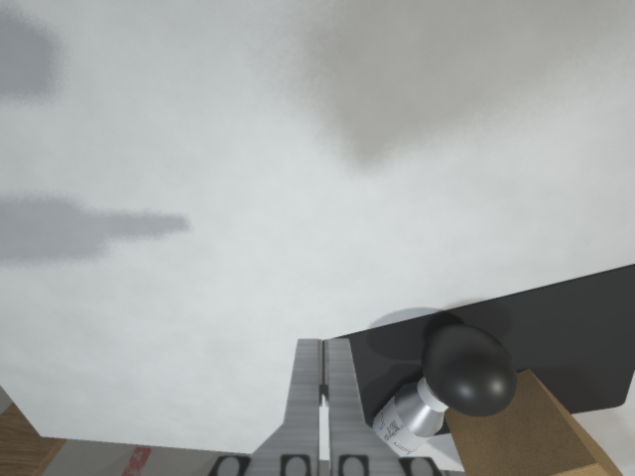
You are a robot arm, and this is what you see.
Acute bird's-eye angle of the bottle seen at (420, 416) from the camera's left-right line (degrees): 70°
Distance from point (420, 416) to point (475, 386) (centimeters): 8.7 centimetres
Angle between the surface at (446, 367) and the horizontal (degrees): 66°
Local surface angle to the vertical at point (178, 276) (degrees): 90°
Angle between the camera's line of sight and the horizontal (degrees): 61°
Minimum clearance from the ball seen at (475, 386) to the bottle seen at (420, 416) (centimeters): 1.2 centimetres
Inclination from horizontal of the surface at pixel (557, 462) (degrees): 90°
